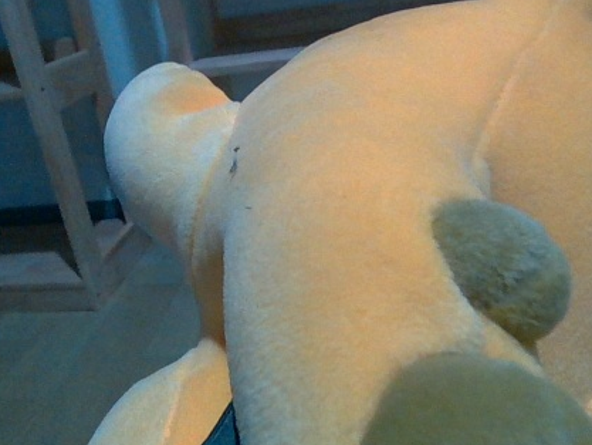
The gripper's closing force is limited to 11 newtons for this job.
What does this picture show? It shows a close-up of a big, soft orange-yellow plush toy, with wooden furniture behind it.
Can you see whether the point at [372, 167] or the point at [87, 296] is farther from the camera? the point at [87, 296]
What distance separates the point at [349, 398] from the camera? 6.2 cm
In this picture, how far from the camera is the point at [484, 262]? 6.9 cm
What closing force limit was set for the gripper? The gripper's closing force is limited to 11 newtons.
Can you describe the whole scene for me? A large orange-yellow plush with rounded parts and visible seams fills most of the view, and two fuzzy, rounded olive-grey shapes sit at the lower right. Behind it on the left are light wooden frames standing on a floor, with a bluish background. The lighting is rather dim.
